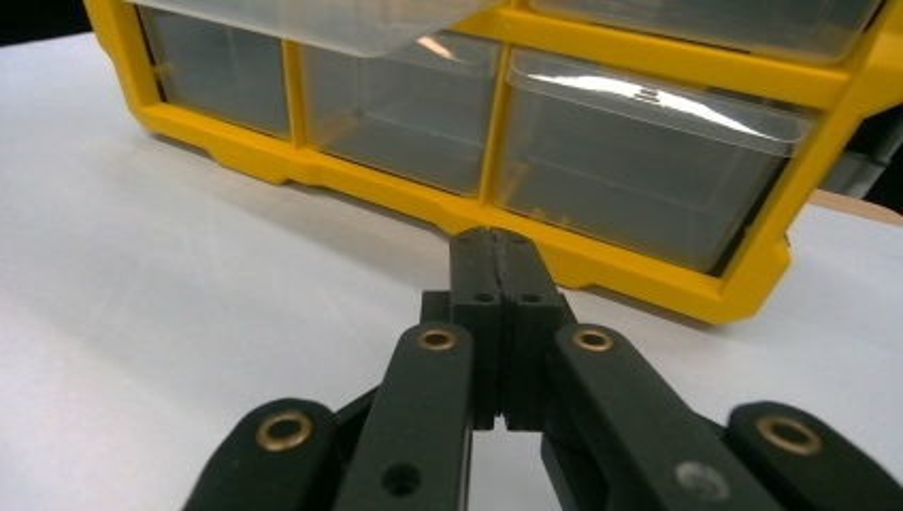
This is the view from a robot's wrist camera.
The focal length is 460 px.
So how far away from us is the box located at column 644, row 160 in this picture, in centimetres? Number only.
19.9
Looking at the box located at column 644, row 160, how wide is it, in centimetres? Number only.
7.5
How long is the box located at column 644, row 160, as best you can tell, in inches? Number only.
4.3
